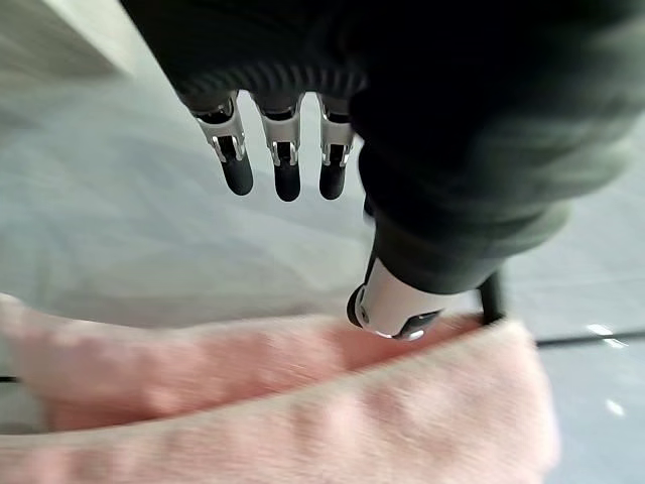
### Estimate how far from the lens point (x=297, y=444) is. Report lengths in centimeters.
15.8

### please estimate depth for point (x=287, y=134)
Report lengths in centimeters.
15.1

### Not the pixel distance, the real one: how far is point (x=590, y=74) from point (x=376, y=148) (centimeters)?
3.3

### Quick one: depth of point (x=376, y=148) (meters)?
0.062

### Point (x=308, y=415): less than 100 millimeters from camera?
No

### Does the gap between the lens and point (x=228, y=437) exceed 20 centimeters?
No

